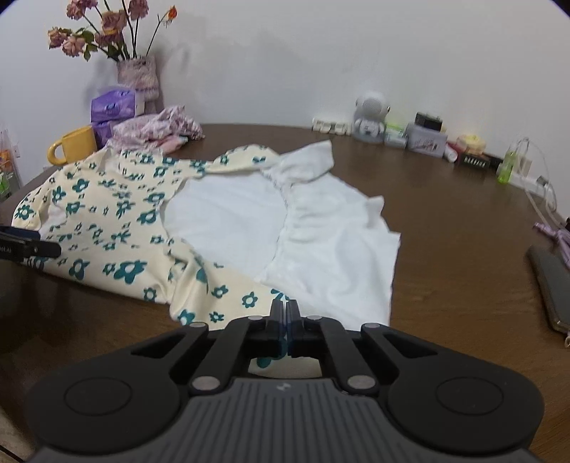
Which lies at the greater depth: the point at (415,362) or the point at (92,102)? the point at (92,102)
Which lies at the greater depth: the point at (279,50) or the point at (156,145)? the point at (279,50)
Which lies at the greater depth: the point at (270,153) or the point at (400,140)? the point at (400,140)
